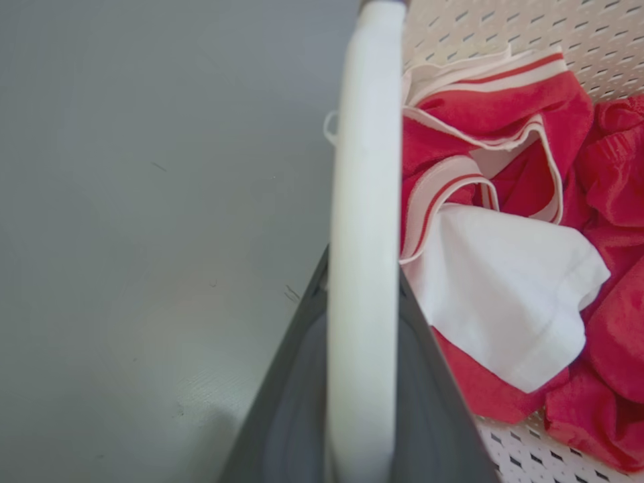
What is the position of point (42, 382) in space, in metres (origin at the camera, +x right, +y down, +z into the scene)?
(-0.164, 0.083, 0.199)

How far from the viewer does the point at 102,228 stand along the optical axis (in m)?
0.201

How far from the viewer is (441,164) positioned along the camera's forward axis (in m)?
0.140

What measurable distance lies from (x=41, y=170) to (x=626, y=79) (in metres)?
0.317

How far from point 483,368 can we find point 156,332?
18.4 centimetres

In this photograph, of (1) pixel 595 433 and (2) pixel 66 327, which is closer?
(1) pixel 595 433

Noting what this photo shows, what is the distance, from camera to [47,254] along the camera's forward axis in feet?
0.648

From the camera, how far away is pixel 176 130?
205 millimetres

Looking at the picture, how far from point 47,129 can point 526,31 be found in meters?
0.258

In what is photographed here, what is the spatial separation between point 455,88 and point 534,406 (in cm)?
15.2

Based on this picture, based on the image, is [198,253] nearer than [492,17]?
No

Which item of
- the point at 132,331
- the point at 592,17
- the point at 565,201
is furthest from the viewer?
the point at 132,331

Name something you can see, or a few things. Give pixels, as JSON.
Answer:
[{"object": "side handle", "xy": [361, 134]}]

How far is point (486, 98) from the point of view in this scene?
13.0cm

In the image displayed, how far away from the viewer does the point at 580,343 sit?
131 millimetres

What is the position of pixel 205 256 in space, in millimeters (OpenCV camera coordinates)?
(-71, 9, 207)

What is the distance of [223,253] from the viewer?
0.683 ft

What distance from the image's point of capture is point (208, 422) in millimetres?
208
